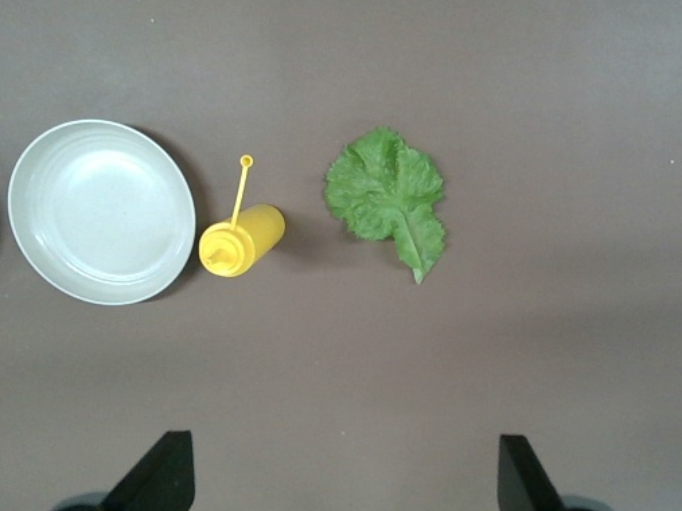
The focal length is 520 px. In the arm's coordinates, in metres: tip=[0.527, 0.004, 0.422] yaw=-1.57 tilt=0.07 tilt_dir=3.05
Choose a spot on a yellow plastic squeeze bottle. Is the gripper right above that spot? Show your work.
Yellow plastic squeeze bottle: at (234, 242)
Where the gripper would land: (374, 241)
Offset right in the picture ≈ -0.112 m
Offset up in the picture ≈ 0.022 m
Picture right, in the arm's axes = (cos(yaw), sin(yaw)) = (cos(-1.57), sin(-1.57)) = (0.001, -1.000)
Picture up, in the arm's axes = (-sin(yaw), cos(yaw)) = (1.000, 0.001)
Move = offset right × picture right + offset up × picture up = -0.112 × (0.001, -1.000) + 0.022 × (1.000, 0.001) = (0.022, 0.112) m
New position = tip + move = (0.527, 0.004) + (0.022, 0.112) = (0.549, 0.116) m
Length of the move = √(0.022² + 0.112²) = 0.114 m
Lined up (within 0.02 m)? 0.114 ≥ 0.02, so no
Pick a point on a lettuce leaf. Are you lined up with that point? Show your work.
Lettuce leaf: at (384, 188)
Where the gripper would land: (374, 241)
Offset right in the picture ≈ 0.012 m
Offset up in the picture ≈ 0.057 m
Picture right, in the arm's axes = (cos(yaw), sin(yaw)) = (cos(-1.57), sin(-1.57)) = (0.001, -1.000)
Picture up, in the arm's axes = (-sin(yaw), cos(yaw)) = (1.000, 0.001)
Move = offset right × picture right + offset up × picture up = 0.012 × (0.001, -1.000) + 0.057 × (1.000, 0.001) = (0.057, -0.012) m
New position = tip + move = (0.527, 0.004) + (0.057, -0.012) = (0.584, -0.008) m
Length of the move = √(0.057² + (-0.012)²) = 0.058 m
Lined up (within 0.02 m)? 0.058 ≥ 0.02, so no
